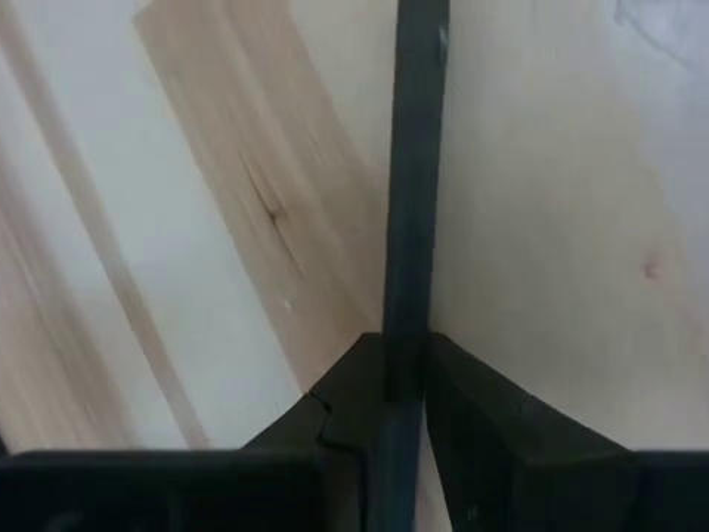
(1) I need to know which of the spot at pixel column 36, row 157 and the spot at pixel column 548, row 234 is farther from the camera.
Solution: spot at pixel column 36, row 157
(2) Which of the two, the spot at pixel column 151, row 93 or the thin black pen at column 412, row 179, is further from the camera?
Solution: spot at pixel column 151, row 93
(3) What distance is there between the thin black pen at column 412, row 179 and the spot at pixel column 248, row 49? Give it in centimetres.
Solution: 4.8
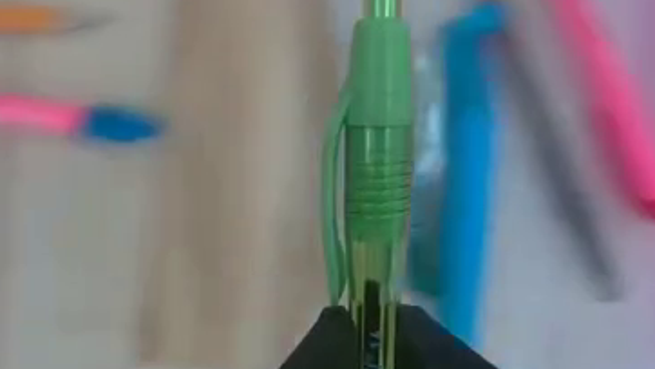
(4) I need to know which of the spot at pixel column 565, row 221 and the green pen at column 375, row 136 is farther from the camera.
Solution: spot at pixel column 565, row 221
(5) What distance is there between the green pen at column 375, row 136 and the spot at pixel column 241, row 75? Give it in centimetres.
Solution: 11.2
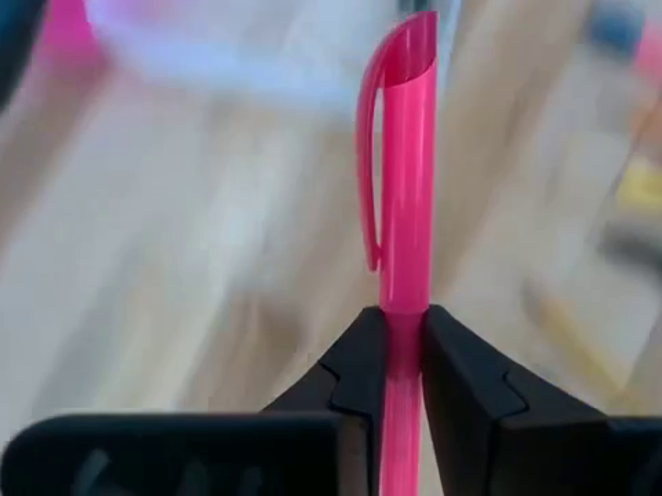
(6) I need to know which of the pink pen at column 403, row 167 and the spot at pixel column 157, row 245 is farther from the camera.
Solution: spot at pixel column 157, row 245
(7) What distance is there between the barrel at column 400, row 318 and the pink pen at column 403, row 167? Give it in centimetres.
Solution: 3.2
